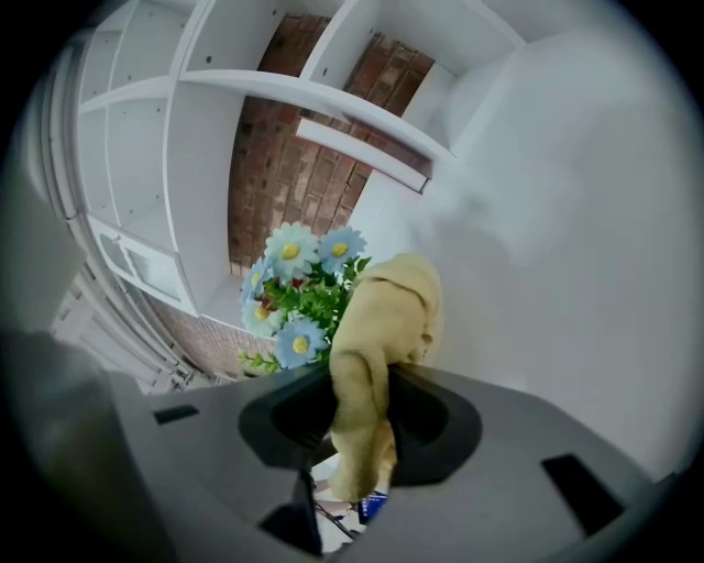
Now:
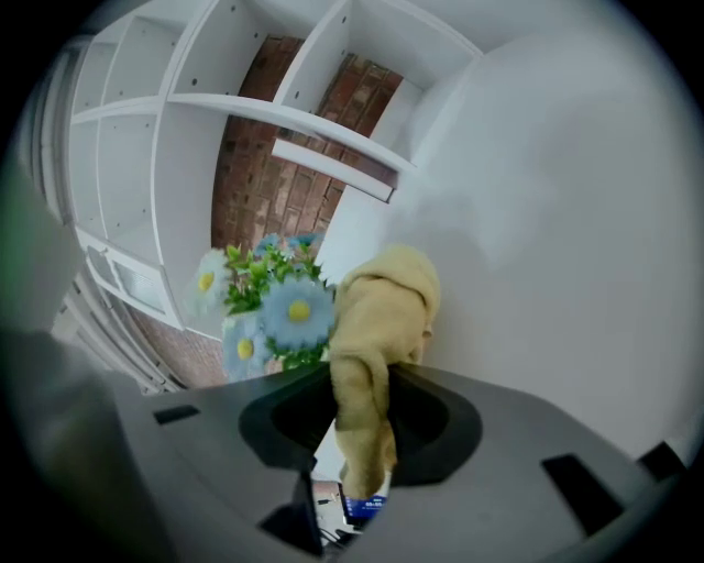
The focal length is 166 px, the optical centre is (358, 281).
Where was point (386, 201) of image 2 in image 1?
[419, 192]
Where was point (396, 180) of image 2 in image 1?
[430, 169]
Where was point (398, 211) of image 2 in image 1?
[430, 204]
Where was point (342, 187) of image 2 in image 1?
[367, 174]
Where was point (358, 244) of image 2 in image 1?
[383, 236]
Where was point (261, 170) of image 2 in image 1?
[280, 154]
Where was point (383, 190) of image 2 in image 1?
[416, 179]
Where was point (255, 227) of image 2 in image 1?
[273, 213]
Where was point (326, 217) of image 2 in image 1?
[348, 205]
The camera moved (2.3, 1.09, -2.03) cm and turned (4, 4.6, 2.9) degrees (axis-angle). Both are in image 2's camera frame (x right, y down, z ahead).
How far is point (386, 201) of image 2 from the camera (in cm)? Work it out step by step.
Same point in image 1: (419, 192)
Lens distortion: too large to triangulate
Estimated depth ≈ 31.8 cm
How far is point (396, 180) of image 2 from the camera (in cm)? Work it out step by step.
Same point in image 1: (430, 169)
Lens distortion: too large to triangulate
Estimated depth ≈ 30.6 cm
